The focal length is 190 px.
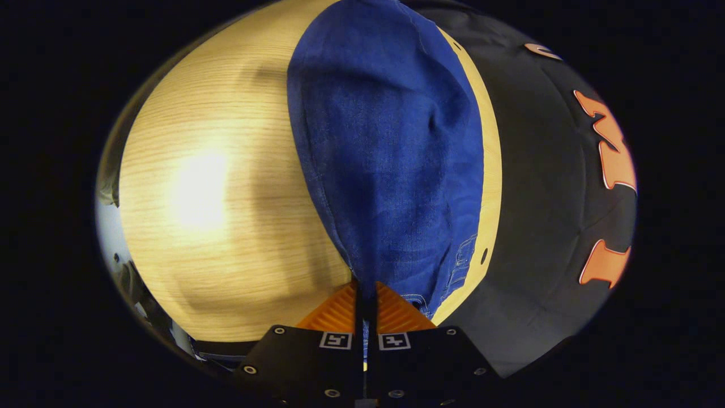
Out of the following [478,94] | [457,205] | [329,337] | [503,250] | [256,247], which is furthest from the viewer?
[503,250]

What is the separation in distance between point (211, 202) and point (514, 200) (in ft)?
2.18

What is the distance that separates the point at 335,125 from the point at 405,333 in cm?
13.6

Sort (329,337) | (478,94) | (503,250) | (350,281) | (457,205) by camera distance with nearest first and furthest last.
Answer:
(329,337)
(350,281)
(457,205)
(478,94)
(503,250)

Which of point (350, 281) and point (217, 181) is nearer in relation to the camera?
point (217, 181)

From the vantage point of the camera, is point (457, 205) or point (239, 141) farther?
point (457, 205)

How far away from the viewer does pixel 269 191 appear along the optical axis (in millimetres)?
93

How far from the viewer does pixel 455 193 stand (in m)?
0.20

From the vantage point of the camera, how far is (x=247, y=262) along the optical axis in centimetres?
8.8

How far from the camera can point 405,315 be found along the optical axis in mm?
87

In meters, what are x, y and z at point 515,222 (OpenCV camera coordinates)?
(0.486, 0.053, 0.428)

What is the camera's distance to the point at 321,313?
3.48 inches

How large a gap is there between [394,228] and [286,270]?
0.284ft

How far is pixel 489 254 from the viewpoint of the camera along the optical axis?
0.48m

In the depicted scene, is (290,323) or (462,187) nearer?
(290,323)

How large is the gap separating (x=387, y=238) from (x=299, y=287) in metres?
0.08

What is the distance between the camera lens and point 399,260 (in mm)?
144

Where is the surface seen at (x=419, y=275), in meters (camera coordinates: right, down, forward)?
(0.055, 0.075, 0.162)

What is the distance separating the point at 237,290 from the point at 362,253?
9.4 centimetres

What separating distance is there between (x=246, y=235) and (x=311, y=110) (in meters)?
0.09

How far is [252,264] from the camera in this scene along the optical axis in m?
0.09

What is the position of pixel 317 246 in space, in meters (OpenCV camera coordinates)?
(-0.031, 0.029, 0.117)

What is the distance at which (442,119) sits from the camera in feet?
0.53
